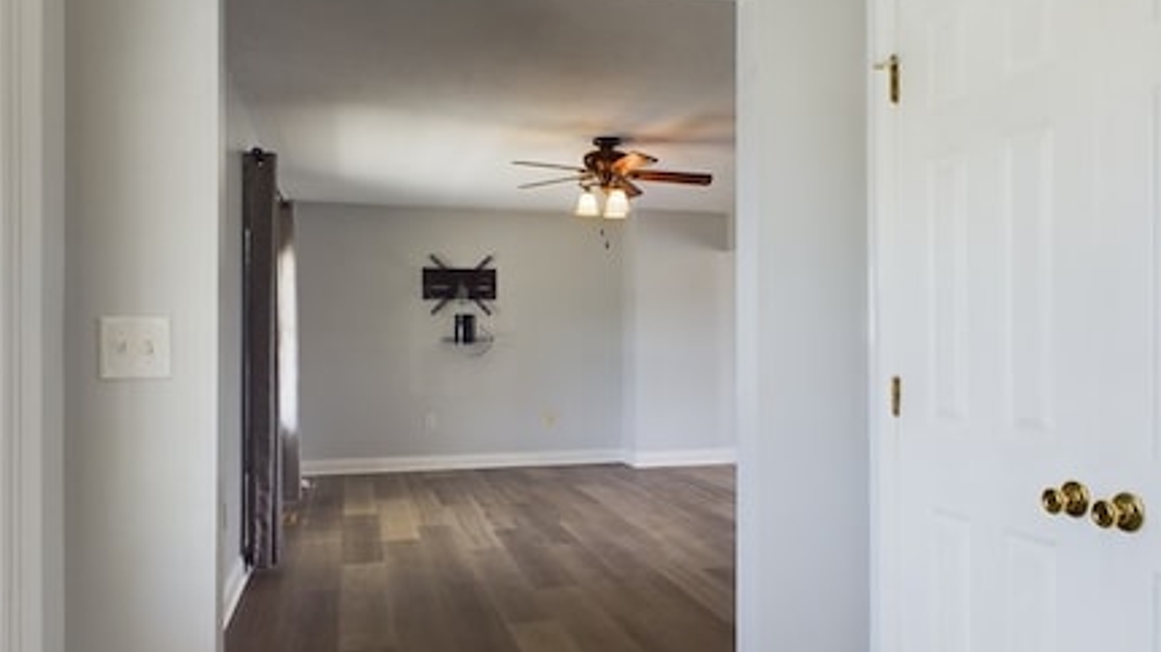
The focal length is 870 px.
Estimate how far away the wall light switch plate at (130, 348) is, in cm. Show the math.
Endpoints: (98, 348), (170, 348)
Physical size ≈ 13.8 cm
Size in the image = 170 - 98 = 72 px
Depth = focal length × physical size / size in the image = 870 × 13.8 / 72 = 166.8 cm
